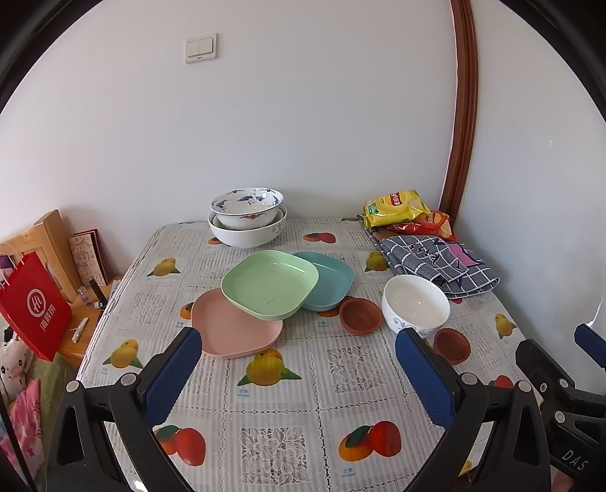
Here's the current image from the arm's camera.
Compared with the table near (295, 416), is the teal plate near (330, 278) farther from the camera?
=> Yes.
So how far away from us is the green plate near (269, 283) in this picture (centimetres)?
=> Approximately 39.9 cm.
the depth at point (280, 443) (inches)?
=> Around 8.5 in.
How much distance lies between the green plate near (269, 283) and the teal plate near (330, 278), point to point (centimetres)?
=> It's about 12.3 cm.
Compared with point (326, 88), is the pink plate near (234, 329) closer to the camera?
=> Yes.
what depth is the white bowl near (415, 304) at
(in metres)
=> Looks like 0.372 m.
